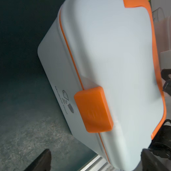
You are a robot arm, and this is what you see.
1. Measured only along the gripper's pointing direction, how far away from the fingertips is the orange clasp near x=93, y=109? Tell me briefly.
Around 1.7 inches to go.
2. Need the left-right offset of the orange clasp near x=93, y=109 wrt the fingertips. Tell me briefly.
Close to 0.1 inches left.
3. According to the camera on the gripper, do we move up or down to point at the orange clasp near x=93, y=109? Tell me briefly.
Up in the wrist-cam view.
